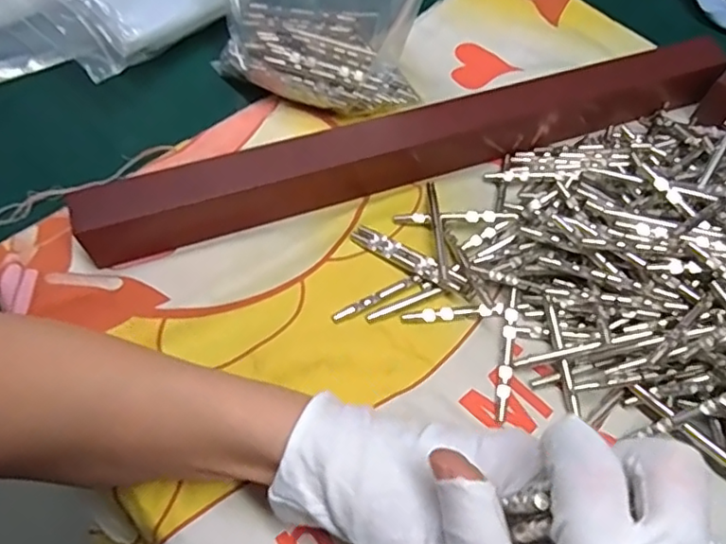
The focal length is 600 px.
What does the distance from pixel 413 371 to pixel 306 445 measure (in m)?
0.09

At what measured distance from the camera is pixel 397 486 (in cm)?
21.3

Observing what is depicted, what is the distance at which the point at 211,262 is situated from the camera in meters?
0.32

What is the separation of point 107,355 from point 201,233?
0.330 feet

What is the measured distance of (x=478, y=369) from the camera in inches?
11.98

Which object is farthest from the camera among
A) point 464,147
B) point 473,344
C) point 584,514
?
point 464,147

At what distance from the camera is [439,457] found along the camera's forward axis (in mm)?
197

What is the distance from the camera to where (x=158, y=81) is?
38.9 cm

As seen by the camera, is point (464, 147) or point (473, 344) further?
point (464, 147)

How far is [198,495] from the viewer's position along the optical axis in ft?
0.90

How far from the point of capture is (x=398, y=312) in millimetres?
317

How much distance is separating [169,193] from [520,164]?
20.3 centimetres

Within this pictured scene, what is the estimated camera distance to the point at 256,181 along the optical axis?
0.31 meters

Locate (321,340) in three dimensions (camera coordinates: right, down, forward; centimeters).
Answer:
(-2.1, 3.4, 30.9)

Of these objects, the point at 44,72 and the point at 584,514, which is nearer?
the point at 584,514

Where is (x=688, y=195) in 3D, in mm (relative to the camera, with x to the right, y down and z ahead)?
(182, -43, 321)

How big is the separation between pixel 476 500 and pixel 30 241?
0.885 ft

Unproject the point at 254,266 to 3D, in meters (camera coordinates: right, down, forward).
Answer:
(-0.057, -0.004, 0.319)

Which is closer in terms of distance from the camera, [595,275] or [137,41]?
[595,275]

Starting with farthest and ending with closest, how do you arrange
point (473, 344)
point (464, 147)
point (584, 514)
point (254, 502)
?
point (464, 147) > point (473, 344) > point (254, 502) > point (584, 514)

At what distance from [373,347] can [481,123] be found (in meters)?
0.15

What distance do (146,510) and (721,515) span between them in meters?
0.26

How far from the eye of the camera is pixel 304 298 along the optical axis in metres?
0.32
